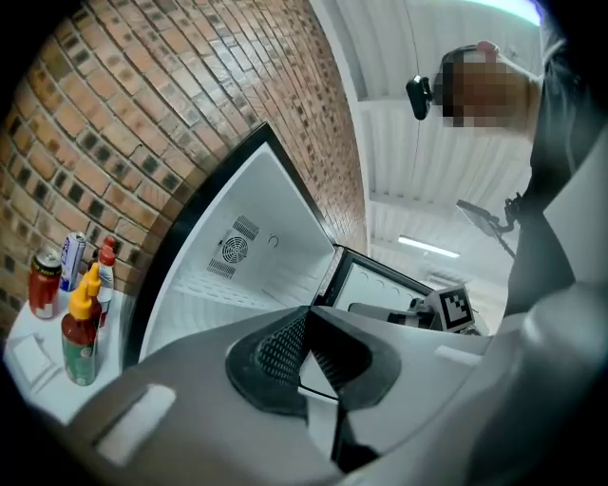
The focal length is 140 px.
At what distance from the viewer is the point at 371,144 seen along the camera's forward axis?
1.56 meters

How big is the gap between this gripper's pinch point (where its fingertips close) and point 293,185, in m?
0.20

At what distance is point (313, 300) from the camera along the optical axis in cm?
41.3

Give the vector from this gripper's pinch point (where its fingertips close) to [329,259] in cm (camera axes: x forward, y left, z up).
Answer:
(34.3, -6.8, -1.1)

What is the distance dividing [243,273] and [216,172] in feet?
1.22

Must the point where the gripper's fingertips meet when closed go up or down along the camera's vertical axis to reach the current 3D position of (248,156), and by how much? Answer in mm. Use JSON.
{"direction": "up", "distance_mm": 161}

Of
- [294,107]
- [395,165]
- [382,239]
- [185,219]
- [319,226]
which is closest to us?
[185,219]

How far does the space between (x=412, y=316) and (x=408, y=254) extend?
13.201 feet

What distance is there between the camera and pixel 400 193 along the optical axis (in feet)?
6.63

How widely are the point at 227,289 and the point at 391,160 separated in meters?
2.22

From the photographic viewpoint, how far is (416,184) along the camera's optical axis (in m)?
1.71

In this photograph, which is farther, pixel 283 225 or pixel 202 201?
pixel 283 225

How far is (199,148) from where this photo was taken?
1.109 feet

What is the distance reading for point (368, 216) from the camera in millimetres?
2440

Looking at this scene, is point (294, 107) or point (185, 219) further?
point (294, 107)

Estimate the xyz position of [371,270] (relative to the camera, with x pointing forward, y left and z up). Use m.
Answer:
(0.424, -0.210, -0.096)

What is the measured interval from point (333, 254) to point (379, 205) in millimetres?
2332

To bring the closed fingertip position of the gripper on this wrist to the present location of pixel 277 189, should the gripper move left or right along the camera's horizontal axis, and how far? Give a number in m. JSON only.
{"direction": "left", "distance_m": 0.060}

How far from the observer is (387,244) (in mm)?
3579

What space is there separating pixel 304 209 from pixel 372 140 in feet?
6.23

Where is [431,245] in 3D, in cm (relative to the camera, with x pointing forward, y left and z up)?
(218.4, -237.2, -10.9)

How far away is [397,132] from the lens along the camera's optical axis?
124.5 centimetres

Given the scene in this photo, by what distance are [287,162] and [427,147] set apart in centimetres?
196.1

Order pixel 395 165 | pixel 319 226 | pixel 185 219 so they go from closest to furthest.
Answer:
pixel 185 219, pixel 319 226, pixel 395 165

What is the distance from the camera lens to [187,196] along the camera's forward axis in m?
0.14

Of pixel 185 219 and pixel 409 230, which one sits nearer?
pixel 185 219

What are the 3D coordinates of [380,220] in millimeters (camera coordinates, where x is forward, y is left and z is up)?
(2924, -1646, 416)
